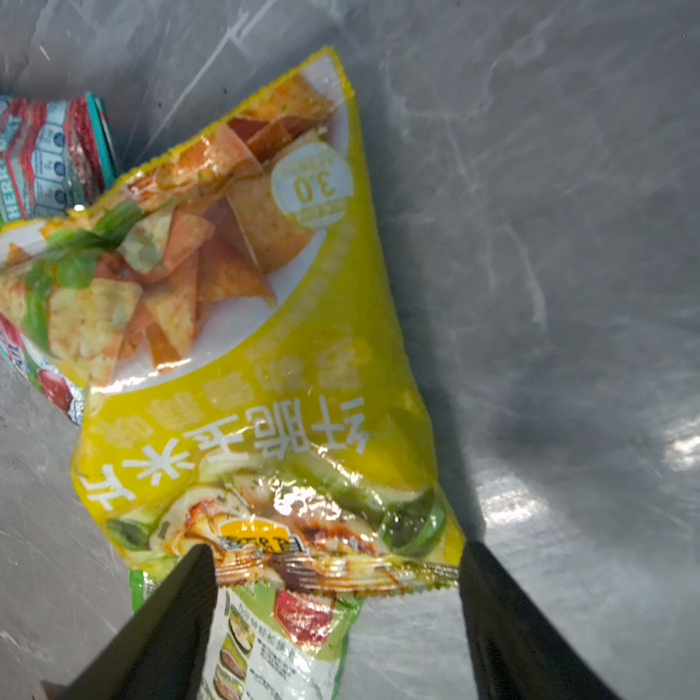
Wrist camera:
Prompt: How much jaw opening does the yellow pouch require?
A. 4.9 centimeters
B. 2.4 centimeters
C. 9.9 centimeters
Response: C

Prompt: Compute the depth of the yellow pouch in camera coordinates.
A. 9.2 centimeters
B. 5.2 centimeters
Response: A

